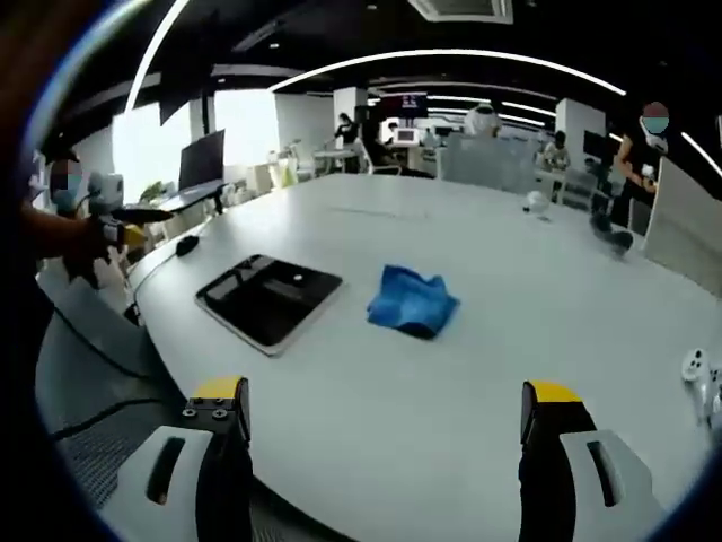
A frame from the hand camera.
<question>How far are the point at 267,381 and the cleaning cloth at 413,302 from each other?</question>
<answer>19.0 cm</answer>
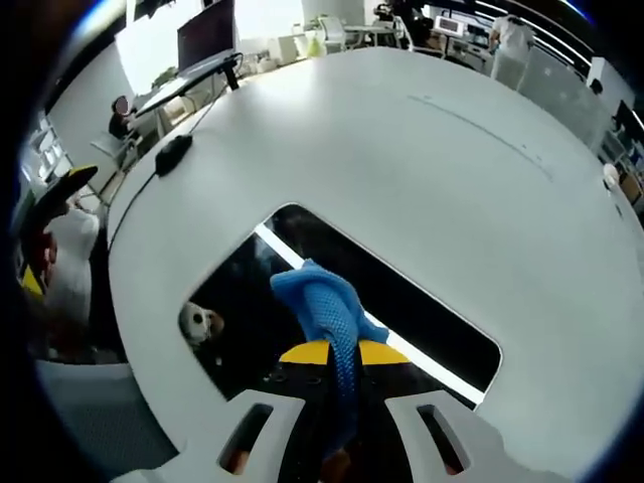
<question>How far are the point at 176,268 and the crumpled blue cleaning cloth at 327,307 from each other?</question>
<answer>17.3 cm</answer>
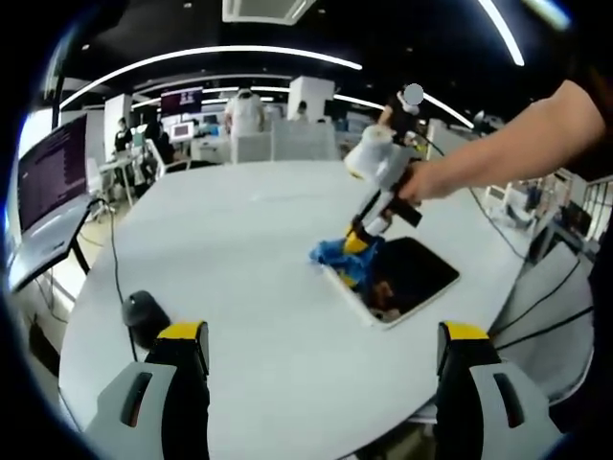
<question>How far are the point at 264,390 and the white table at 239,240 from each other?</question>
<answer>29.0 cm</answer>
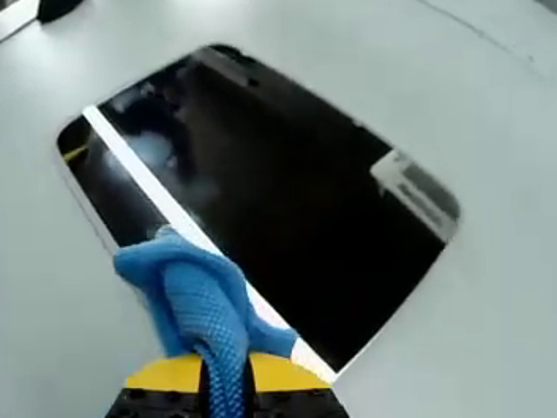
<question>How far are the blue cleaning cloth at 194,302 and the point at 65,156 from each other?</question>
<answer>14.7 cm</answer>
